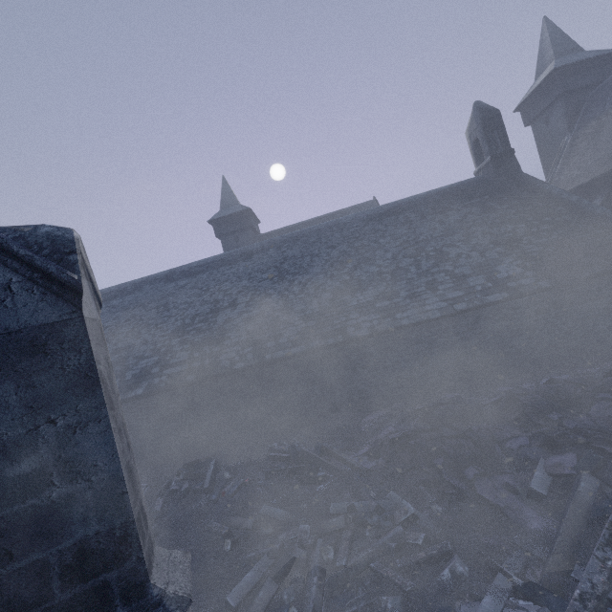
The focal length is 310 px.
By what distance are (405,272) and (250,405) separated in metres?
8.48

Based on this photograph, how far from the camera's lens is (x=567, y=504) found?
4453 mm

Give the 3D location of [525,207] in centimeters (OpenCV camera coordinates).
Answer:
(1024, -462, 1428)

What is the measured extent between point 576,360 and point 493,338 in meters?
2.39

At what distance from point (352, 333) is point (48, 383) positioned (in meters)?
9.98

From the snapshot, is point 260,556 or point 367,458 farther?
point 367,458

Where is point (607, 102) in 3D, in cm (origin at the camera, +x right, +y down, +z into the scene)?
(1787, -1204, 1812)

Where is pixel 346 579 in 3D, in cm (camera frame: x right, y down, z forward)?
(60, 406, 455)

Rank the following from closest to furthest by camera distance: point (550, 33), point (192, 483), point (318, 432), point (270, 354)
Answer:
point (192, 483), point (318, 432), point (270, 354), point (550, 33)

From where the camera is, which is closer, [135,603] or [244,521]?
[135,603]

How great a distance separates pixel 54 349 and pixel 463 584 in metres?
5.30

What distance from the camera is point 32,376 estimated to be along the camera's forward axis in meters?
2.19

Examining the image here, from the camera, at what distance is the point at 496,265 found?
1213 cm

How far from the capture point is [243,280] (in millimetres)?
16078

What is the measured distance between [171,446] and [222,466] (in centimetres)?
375

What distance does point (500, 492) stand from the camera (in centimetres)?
505

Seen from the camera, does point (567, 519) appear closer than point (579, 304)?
Yes

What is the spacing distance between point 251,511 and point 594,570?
6024 millimetres

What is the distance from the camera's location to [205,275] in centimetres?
1762

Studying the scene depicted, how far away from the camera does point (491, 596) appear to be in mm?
3793

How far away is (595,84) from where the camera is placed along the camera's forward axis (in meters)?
20.3

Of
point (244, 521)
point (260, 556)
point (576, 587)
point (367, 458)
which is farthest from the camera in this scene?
point (367, 458)

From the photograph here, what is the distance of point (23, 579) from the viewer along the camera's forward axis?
2035 mm
